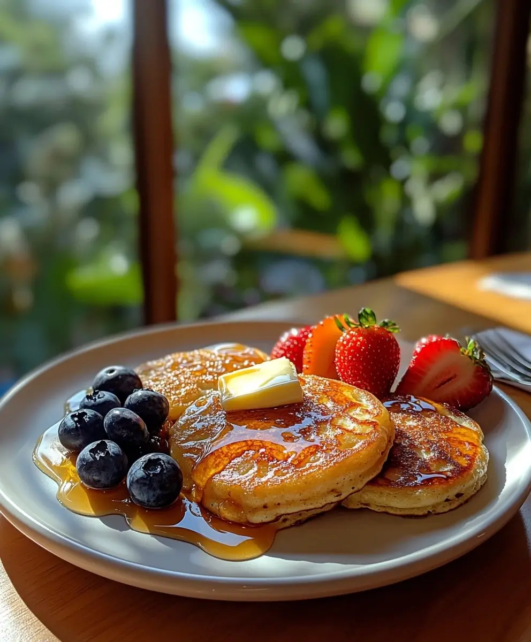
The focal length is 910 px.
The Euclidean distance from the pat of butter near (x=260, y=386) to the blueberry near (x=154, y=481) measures 5.7 cm.
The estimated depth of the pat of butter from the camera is 32.9 cm.
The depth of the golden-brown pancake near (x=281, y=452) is 30.5 cm.
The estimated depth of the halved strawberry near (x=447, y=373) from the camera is 35.7 cm.
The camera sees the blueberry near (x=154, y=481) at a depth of 29.2 cm.
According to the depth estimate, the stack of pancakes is 30.5 cm from the camera.
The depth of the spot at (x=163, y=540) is 28.2 cm.
